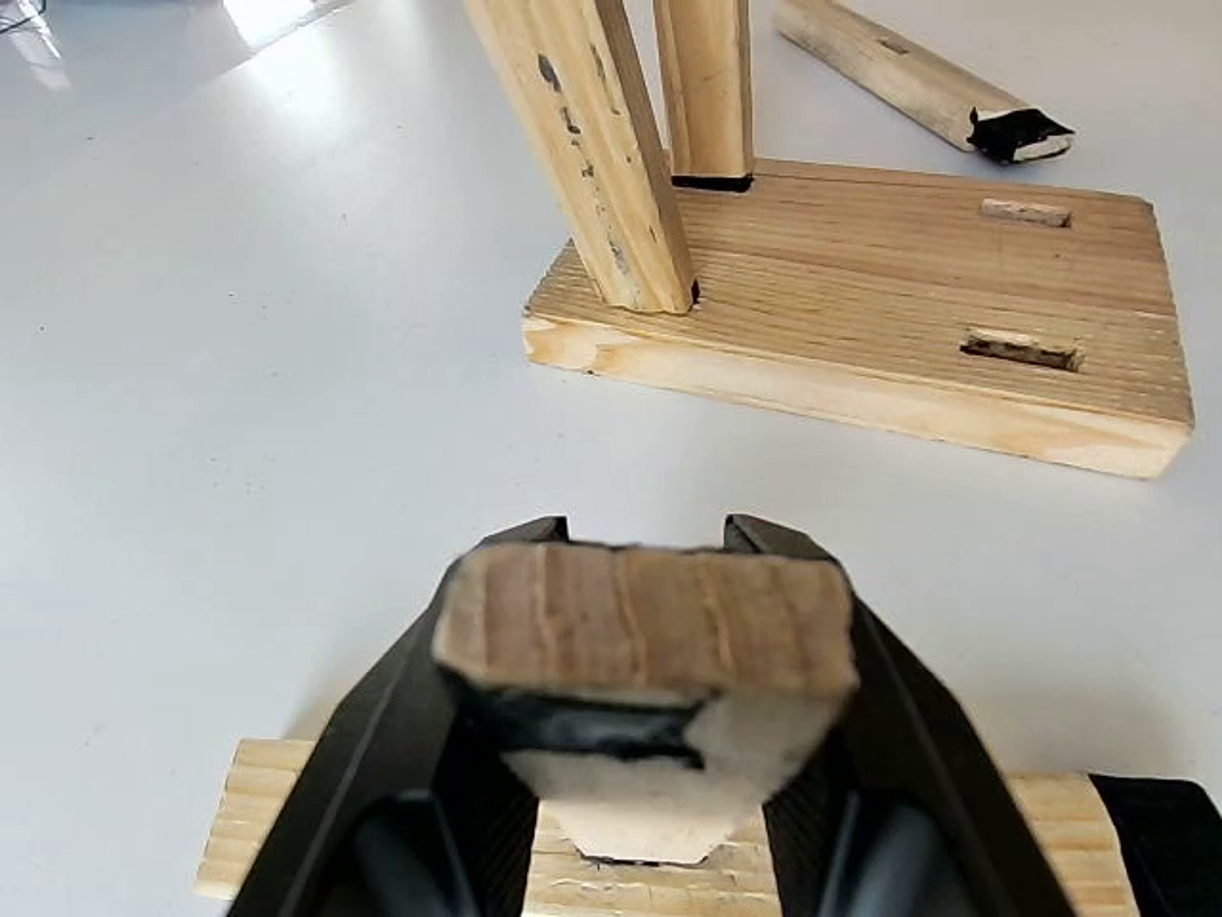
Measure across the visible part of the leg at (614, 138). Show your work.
True span ~ 3.4 cm
Opposite edges: (549, 168), (653, 121)
Span in pixels = sqrt((653 - 549)**2 + (168 - 121)**2) = 114 px
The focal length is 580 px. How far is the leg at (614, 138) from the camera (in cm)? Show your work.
Depth = focal length * true span / span in pixels = 580 * 3.4 / 114 = 17.3 cm
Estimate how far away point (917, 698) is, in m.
0.063
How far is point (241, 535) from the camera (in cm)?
18.6
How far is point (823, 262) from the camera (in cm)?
21.5
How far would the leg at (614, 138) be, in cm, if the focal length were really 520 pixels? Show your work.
Depth = focal length * true span / span in pixels = 520 * 3.4 / 114 = 15.5 cm
